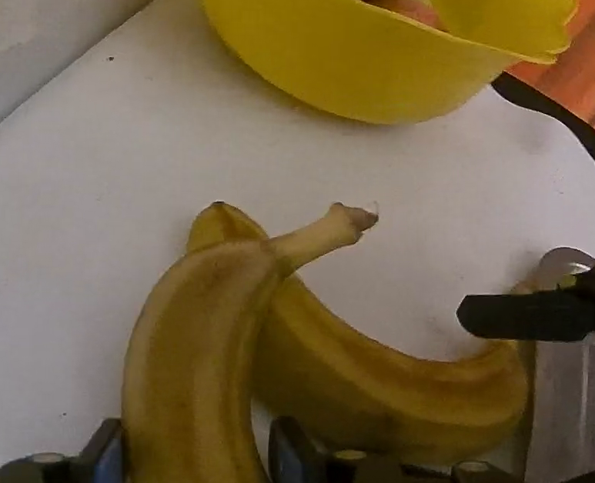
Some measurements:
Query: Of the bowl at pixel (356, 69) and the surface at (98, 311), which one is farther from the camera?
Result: the bowl at pixel (356, 69)
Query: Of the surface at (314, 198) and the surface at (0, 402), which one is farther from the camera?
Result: the surface at (314, 198)
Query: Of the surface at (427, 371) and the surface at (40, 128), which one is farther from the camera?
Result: the surface at (40, 128)
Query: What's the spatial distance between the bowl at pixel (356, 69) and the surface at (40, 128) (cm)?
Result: roughly 13.8cm
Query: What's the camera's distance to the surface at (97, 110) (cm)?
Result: roughly 23.8cm
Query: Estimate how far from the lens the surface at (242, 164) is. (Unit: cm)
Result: roughly 25.0cm
